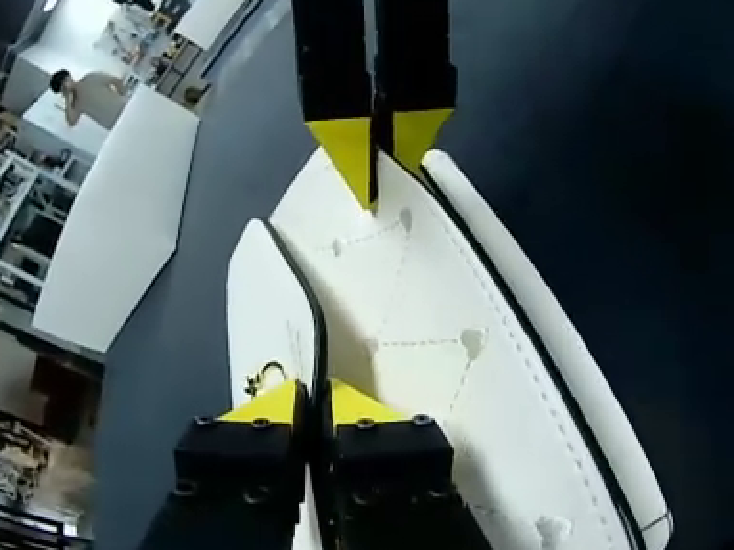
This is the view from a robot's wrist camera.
point column 33, row 388 distance to camera (feet) = 10
point column 531, row 121 vs point column 389, row 366 nearer camera = point column 389, row 366
point column 33, row 154 camera distance (feet) = 11
real distance point column 33, row 388 to point column 177, row 71 (feet) = 14
point column 476, row 299 distance from point column 33, row 154 (feet) = 17
depth to point column 56, row 458 (feet) = 10
point column 177, row 71 depth from viewpoint (feet) = 15
3D distance between point column 56, row 458 and point column 531, row 121 (feet) = 15
